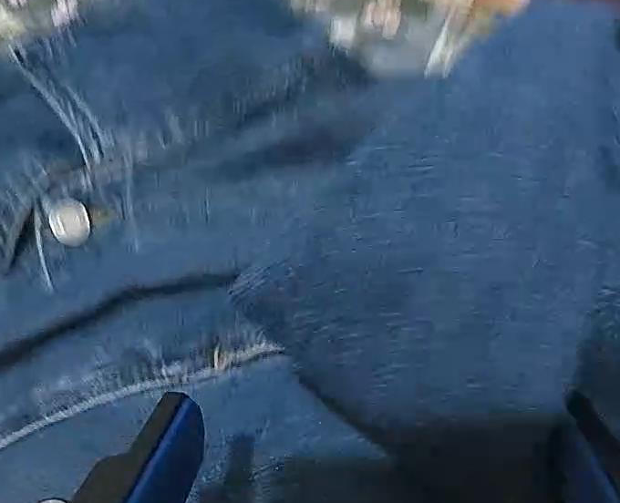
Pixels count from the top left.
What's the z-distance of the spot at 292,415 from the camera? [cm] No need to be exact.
Maybe 16 cm.
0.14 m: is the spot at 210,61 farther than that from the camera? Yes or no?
Yes.
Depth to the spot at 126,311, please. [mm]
I'd say 196 mm.
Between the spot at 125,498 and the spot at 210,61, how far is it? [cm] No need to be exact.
Looks like 19 cm.
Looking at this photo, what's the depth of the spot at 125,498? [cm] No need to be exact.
About 8 cm from the camera.
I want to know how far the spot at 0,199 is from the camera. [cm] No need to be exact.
Around 21 cm.
